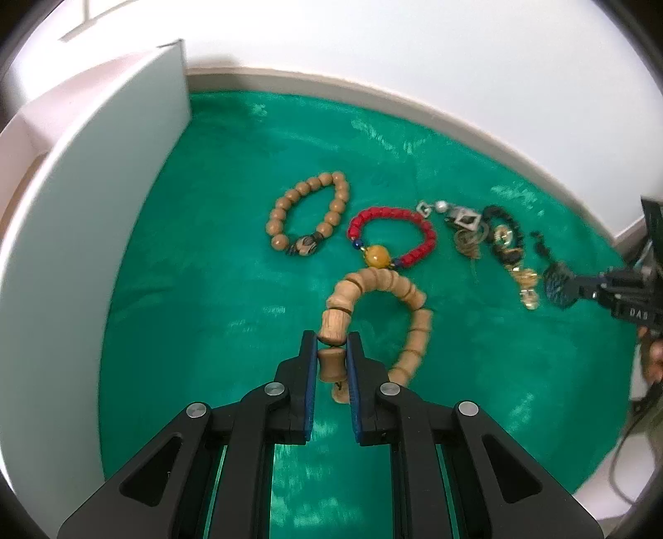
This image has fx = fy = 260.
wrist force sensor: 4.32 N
Length of the straight line joining the spot at 259,59 and the green cloth seen at 207,290? I need it in centimeters. Number only.
23.1
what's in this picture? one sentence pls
A wrist camera view of a gripper over a green surface with several beaded bracelets and other jewelry pieces laid out on it.
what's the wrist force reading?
4.32 N
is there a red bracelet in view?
Yes, there's a red one with a yellow bead.
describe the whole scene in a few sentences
Beaded bracelets and some dark and metallic trinkets are spread on a shiny green sheet, with white surfaces around it. A black two-fingered gripper reaches in from the bottom, right by a string of pale wooden-looking beads. Another black mechanism pokes in from the right edge, with part of a hand visible below it.
